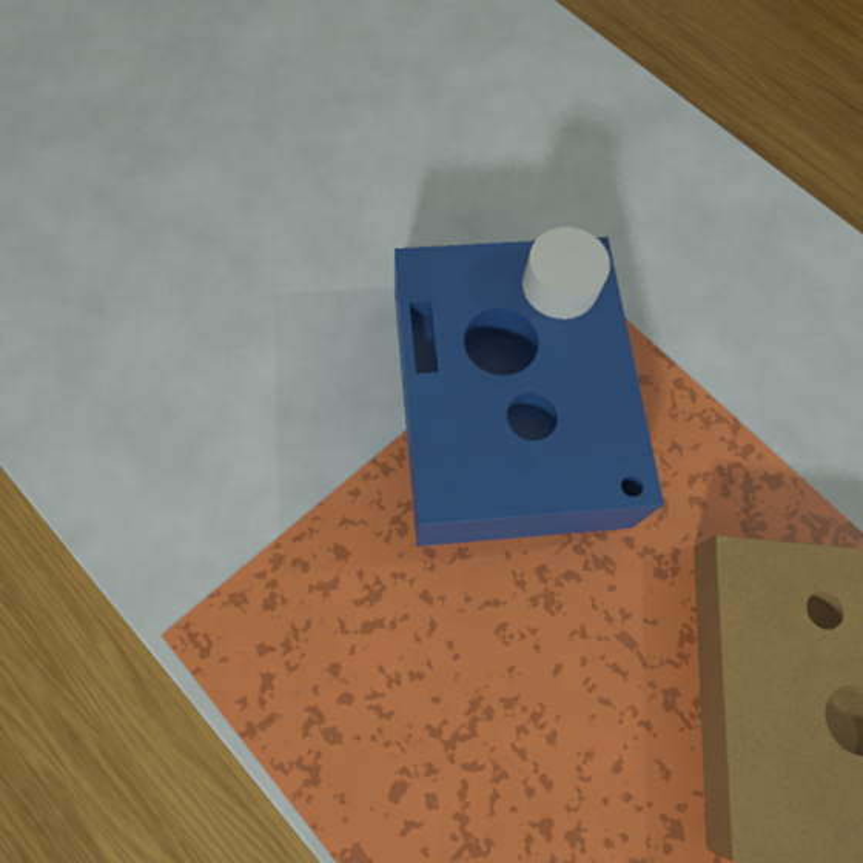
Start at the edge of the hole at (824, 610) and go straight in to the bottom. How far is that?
1.5 cm
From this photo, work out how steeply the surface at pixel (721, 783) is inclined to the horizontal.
89°
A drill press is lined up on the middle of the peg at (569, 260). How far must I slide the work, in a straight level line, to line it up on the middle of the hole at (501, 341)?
6.1 cm
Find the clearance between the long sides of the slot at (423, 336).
1.5 cm
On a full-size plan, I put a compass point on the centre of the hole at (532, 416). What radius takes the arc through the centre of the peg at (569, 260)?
10.1 cm
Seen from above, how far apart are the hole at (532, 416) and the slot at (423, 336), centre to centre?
8.9 cm
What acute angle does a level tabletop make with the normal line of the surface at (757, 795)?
90°
